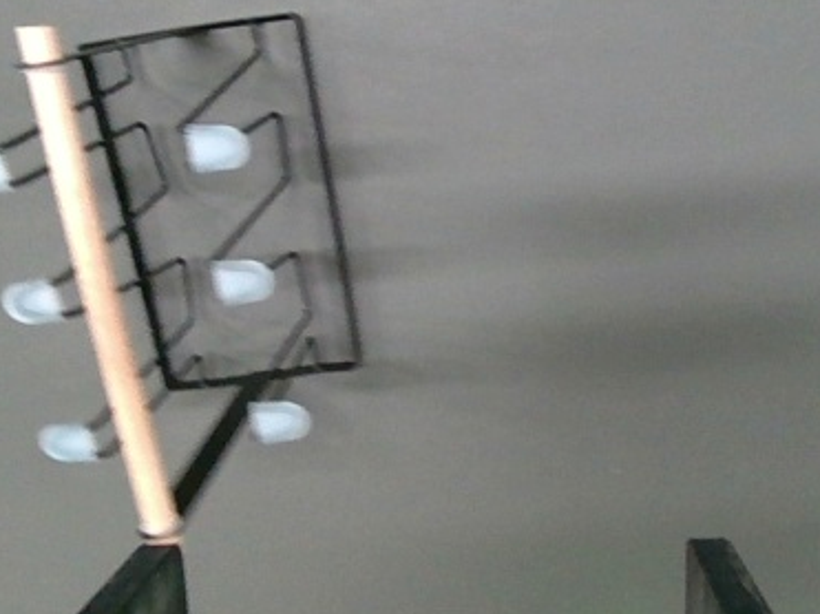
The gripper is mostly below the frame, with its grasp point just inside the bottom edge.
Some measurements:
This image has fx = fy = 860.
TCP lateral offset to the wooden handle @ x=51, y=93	left by 16.8 cm
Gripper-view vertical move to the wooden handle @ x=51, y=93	up
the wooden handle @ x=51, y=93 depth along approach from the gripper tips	19.0 cm
